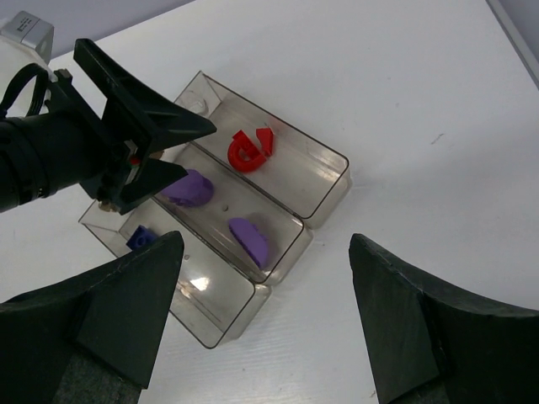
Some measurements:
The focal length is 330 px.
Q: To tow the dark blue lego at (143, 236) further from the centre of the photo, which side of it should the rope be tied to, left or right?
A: Left
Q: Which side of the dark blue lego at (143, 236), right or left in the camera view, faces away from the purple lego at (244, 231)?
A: Left
